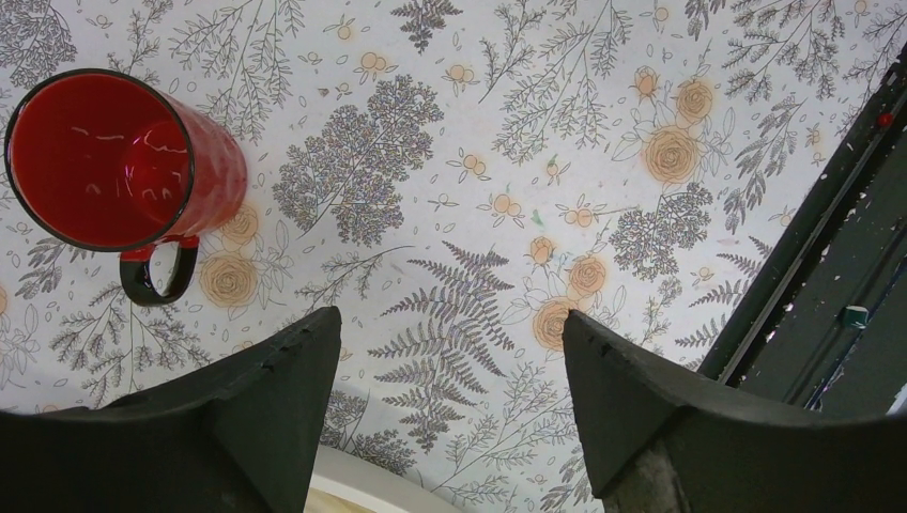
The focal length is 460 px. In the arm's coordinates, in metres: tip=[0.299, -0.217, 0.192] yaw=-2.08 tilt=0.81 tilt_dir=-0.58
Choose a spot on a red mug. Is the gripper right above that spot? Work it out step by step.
Red mug: at (127, 166)
Spot straight below the gripper: (434, 271)
Gap right in the picture ≈ -0.199 m
Gap up in the picture ≈ 0.070 m
Picture right, in the arm's axes = (cos(yaw), sin(yaw)) = (cos(-2.08), sin(-2.08)) = (-0.487, -0.873)
Picture up, in the arm's axes = (-sin(yaw), cos(yaw)) = (0.873, -0.487)
Move = gap right × picture right + gap up × picture up = -0.199 × (-0.487, -0.873) + 0.070 × (0.873, -0.487) = (0.158, 0.140) m
New position = tip + move = (0.299, -0.217) + (0.158, 0.140) = (0.457, -0.077) m
Length of the move = √(0.158² + 0.140²) = 0.211 m
Lined up (within 0.02 m)? 0.211 ≥ 0.02, so no
